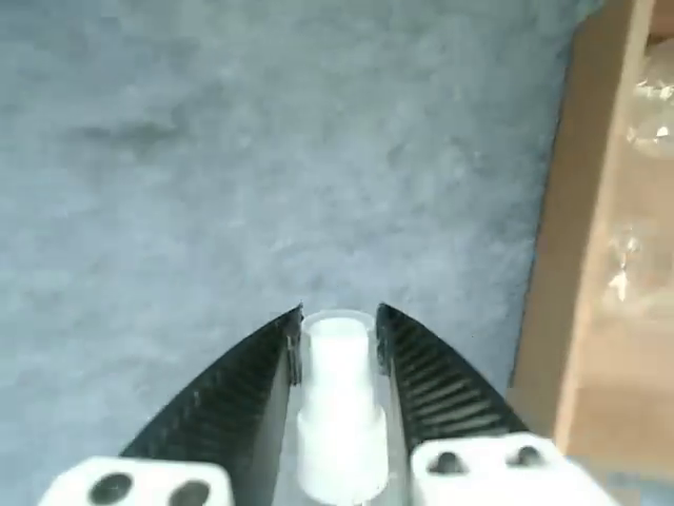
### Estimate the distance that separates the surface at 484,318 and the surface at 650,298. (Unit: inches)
About 2.4 inches

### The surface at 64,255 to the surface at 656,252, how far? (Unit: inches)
About 8.4 inches

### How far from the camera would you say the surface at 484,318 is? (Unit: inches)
About 7.1 inches

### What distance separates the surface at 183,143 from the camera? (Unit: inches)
About 6.5 inches

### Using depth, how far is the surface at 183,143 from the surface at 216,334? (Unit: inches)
About 2.8 inches

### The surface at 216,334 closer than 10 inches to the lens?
Yes

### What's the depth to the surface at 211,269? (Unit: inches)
About 6.9 inches

